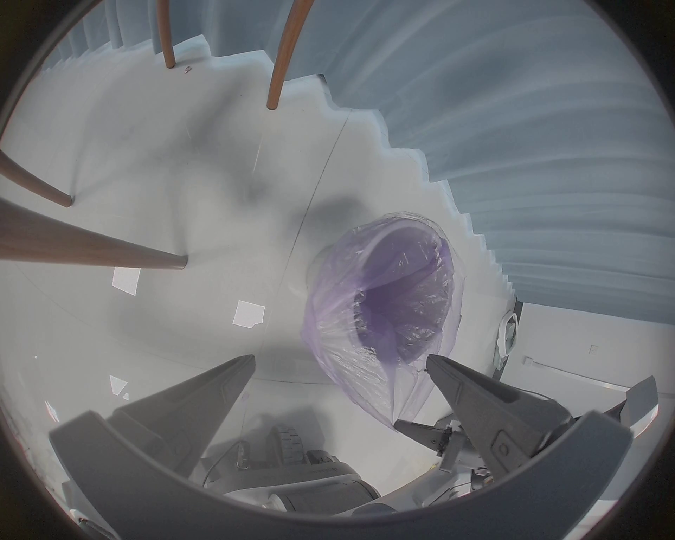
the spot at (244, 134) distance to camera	323 mm.
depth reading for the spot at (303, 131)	384 mm.
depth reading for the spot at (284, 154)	372 mm.
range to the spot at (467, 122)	325 mm.
